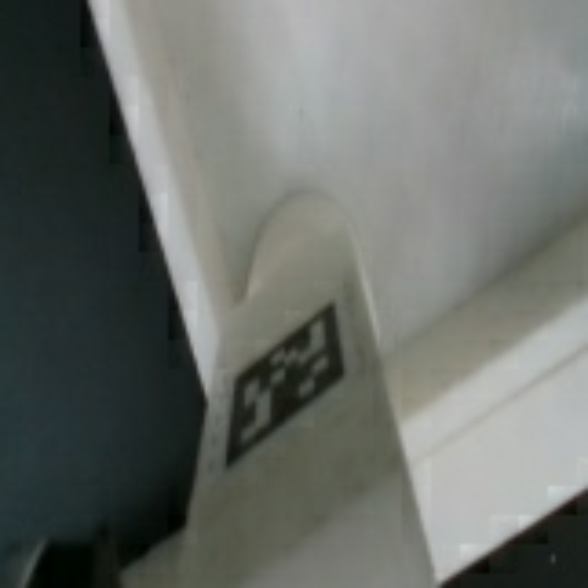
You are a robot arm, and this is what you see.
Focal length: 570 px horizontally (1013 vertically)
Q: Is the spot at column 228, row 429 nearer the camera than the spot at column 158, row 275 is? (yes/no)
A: yes
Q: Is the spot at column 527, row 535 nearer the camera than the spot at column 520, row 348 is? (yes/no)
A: no
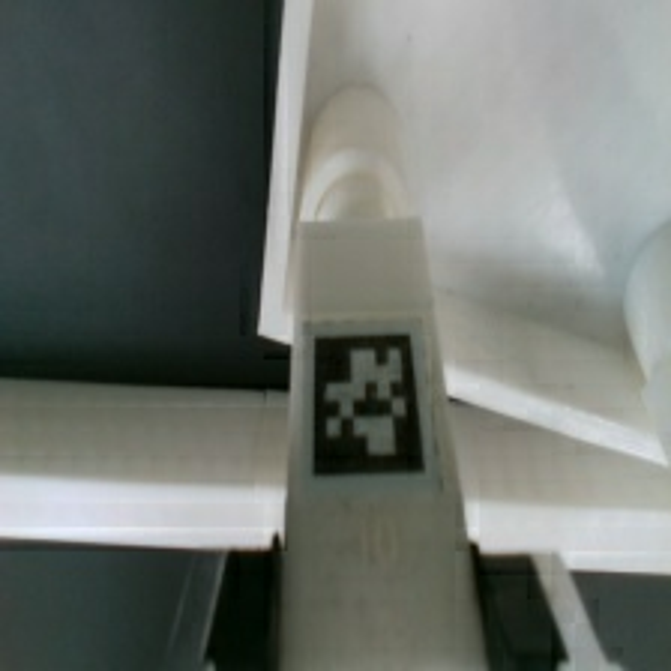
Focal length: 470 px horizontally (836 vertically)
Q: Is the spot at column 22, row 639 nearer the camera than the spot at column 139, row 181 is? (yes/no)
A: no
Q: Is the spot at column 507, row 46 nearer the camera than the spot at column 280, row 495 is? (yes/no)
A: yes
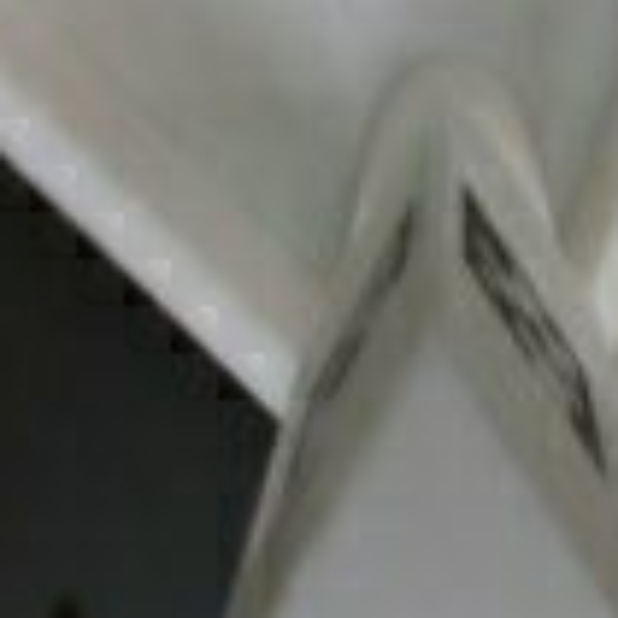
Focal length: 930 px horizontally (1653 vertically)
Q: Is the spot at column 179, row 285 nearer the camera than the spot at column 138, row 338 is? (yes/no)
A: yes
